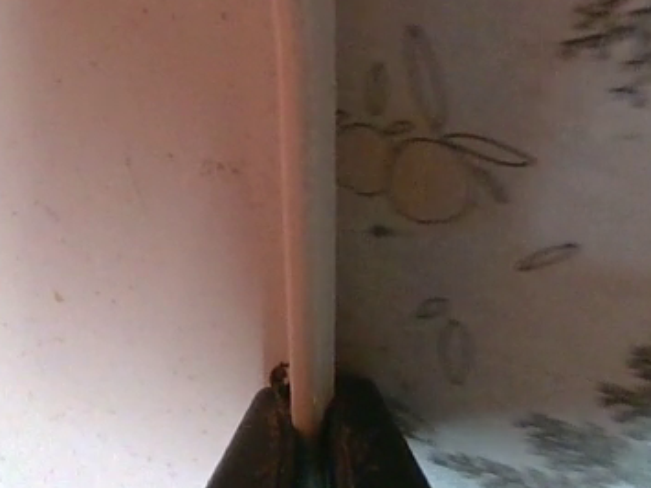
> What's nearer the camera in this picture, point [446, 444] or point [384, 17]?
point [384, 17]
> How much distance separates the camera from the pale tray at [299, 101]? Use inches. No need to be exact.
3
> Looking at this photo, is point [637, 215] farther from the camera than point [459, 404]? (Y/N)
N
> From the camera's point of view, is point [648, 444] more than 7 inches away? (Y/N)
N
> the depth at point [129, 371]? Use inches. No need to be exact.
5
